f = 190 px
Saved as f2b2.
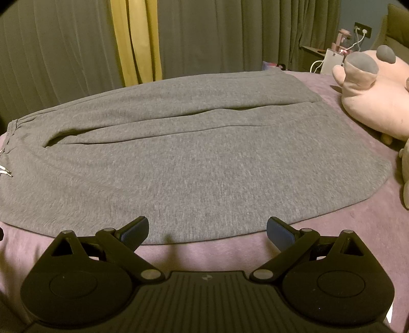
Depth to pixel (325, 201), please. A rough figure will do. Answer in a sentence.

I'd estimate 20cm.

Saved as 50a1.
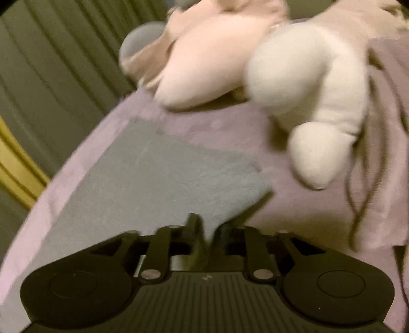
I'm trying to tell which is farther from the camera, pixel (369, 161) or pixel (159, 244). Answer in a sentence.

Pixel (369, 161) is more distant.

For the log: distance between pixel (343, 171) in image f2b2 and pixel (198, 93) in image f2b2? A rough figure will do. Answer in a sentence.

That's roughly 30cm.

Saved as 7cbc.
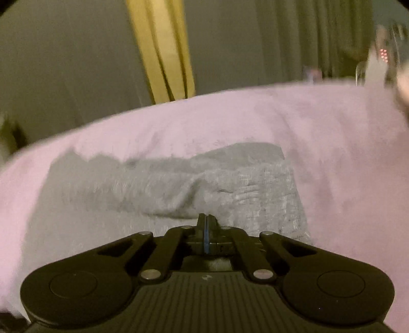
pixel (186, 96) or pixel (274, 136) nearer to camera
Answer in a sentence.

The closer one is pixel (274, 136).

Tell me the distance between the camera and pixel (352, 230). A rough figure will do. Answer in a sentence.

Pixel (352, 230) sits about 19cm away.

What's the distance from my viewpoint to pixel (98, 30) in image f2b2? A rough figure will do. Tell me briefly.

82cm, roughly.

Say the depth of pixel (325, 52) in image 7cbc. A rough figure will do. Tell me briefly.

Roughly 94cm.

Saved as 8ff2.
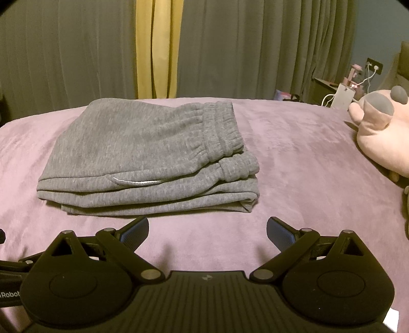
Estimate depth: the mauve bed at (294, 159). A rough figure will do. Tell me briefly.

Maybe 40cm.

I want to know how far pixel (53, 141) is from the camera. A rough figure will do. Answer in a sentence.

It's roughly 39cm from the lens.

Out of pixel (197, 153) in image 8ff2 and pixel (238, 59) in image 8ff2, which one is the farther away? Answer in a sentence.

Pixel (238, 59) in image 8ff2 is farther.

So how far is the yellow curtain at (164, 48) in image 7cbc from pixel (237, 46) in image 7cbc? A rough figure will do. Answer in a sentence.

That's roughly 45cm.

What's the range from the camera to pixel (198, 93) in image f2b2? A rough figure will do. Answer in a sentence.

The camera is 36cm from pixel (198, 93) in image f2b2.

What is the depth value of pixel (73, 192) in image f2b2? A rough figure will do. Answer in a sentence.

The depth is 21cm.

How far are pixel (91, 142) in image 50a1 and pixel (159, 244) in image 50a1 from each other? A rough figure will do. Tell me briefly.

roughly 53cm

